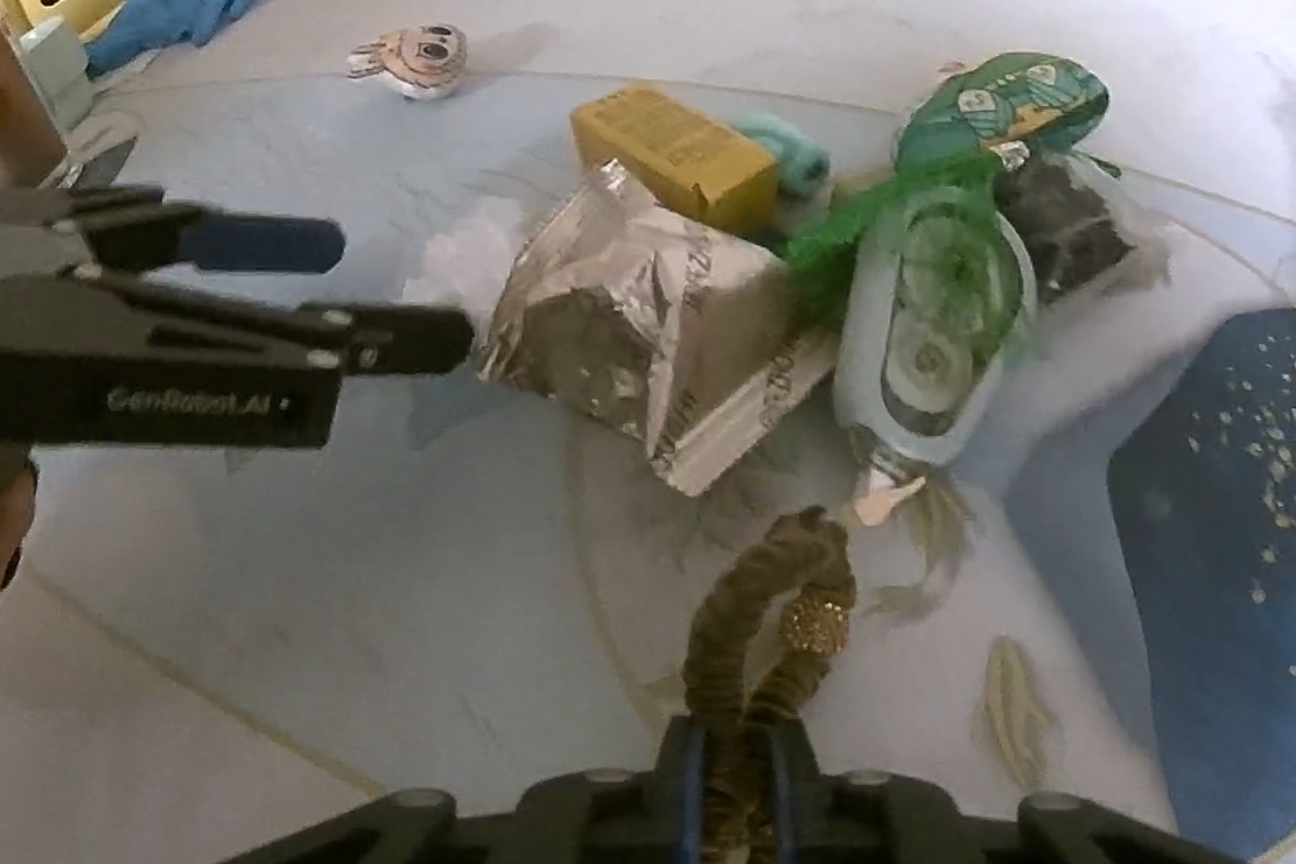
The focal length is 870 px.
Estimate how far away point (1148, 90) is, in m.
0.321
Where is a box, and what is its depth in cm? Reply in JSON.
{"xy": [703, 168], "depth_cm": 24.7}
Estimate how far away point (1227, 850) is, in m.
0.164
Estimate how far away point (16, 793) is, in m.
0.183
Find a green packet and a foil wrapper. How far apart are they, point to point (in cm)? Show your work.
Green packet: at (1022, 95), depth ≈ 24.3 cm
Foil wrapper: at (639, 316), depth ≈ 20.0 cm
Difference across the image ≈ 14.6 cm
Depth difference = 24.3 − 20.0 = 4.3 cm
Total distance = √(difference across the image² + depth difference²) = √(14.6² + 4.3²) = 15.2 cm
